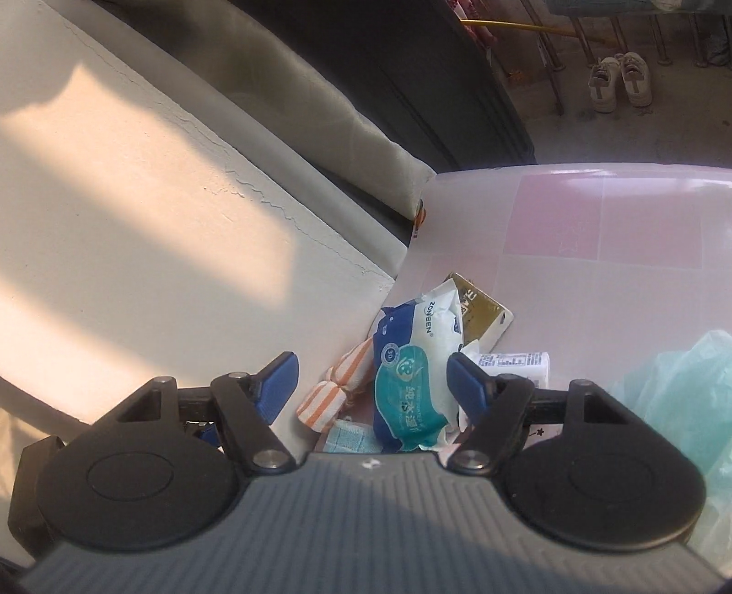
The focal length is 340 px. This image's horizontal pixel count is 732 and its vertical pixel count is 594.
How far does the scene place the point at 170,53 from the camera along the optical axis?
0.777 ft

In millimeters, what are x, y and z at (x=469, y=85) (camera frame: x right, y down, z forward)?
(181, -365, 550)

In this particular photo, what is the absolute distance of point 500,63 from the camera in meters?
1.071

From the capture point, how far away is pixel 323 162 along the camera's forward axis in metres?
0.346

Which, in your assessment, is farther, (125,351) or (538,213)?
(538,213)

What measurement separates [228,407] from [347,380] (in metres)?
0.270

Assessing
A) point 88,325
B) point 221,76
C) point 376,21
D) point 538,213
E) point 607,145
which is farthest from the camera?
point 607,145

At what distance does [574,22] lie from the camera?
769 millimetres

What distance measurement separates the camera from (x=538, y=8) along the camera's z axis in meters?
0.806

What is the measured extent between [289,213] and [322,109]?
0.108m

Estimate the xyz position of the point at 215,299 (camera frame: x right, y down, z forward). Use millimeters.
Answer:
(-140, 18, 284)

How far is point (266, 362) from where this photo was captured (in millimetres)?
324

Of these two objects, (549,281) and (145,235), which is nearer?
(145,235)

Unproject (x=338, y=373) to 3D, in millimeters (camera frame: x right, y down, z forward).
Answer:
(-34, 95, 335)

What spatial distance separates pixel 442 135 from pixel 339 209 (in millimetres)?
282

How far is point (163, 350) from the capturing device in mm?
257

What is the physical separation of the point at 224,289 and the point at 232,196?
0.274 feet

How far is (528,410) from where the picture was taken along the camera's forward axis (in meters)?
0.074

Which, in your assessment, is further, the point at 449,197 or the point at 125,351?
the point at 449,197

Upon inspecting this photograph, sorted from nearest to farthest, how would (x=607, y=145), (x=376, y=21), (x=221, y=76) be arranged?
(x=221, y=76)
(x=376, y=21)
(x=607, y=145)

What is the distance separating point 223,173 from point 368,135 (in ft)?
0.499

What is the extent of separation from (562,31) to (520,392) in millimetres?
1350

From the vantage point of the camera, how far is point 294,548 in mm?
37
